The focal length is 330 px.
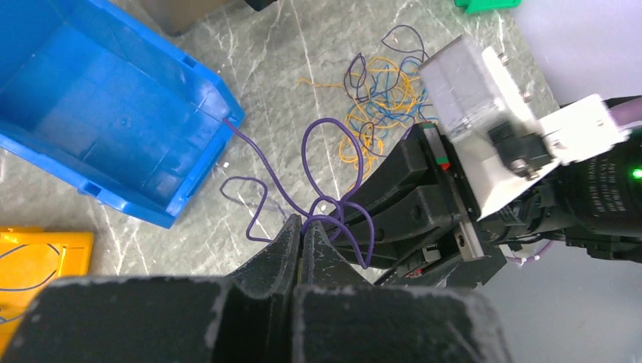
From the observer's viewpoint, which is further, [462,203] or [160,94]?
[160,94]

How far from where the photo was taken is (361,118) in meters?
0.49

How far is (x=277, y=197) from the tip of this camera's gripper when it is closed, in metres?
0.29

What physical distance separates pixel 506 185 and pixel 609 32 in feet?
2.03

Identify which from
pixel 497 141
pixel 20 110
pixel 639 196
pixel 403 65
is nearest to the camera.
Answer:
pixel 497 141

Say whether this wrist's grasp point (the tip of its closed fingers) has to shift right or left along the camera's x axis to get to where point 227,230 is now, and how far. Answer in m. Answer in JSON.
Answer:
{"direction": "left", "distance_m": 0.111}

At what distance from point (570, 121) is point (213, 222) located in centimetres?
37.6

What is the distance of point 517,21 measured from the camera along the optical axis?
2.000 ft

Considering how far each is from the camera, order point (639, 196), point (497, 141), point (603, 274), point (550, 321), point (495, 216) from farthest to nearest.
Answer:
1. point (603, 274)
2. point (550, 321)
3. point (495, 216)
4. point (639, 196)
5. point (497, 141)

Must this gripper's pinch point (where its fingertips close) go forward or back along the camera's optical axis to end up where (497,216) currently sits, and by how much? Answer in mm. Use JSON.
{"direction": "forward", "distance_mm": 42}

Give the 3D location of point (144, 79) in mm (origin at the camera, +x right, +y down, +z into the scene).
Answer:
(-211, -125, 391)

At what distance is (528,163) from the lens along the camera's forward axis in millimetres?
123

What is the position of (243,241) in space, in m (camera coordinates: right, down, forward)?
(-0.098, 0.074, 0.419)

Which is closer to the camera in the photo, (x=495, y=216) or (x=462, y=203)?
(x=462, y=203)

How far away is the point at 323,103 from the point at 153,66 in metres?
0.22

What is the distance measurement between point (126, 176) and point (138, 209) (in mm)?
109

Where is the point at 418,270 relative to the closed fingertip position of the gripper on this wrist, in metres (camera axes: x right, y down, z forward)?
(0.071, 0.040, 0.068)

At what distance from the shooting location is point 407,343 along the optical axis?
0.099 ft

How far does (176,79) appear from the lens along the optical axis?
1.153 ft

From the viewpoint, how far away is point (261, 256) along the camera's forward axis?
0.309 feet

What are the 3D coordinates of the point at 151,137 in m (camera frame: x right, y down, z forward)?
(-0.203, -0.056, 0.389)

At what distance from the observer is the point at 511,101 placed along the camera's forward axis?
0.12 m

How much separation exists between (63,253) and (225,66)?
27.8 centimetres

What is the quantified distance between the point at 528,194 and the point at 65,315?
216mm

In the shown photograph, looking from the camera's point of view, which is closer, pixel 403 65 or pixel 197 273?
pixel 197 273

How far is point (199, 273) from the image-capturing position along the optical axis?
39.9 cm

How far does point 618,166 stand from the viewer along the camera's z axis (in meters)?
0.15
